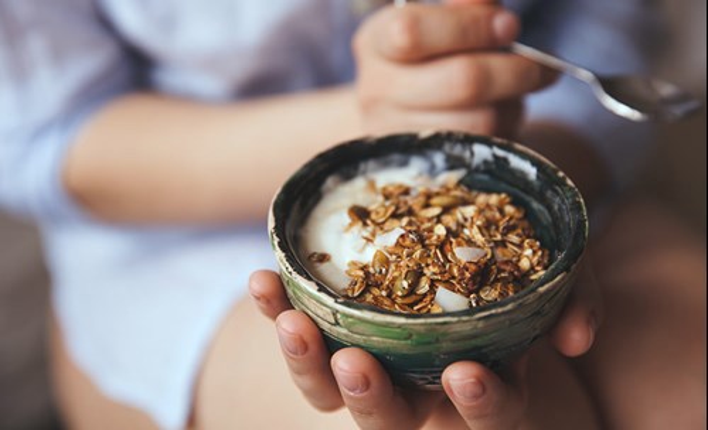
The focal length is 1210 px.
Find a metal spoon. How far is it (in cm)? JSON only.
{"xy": [623, 89], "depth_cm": 62.8}
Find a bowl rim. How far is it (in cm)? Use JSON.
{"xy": [392, 317], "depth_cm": 44.6}
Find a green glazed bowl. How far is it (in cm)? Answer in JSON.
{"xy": [448, 328], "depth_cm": 44.6}
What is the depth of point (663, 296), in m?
0.64
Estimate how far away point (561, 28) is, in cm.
79.0
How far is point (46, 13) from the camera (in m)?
0.70
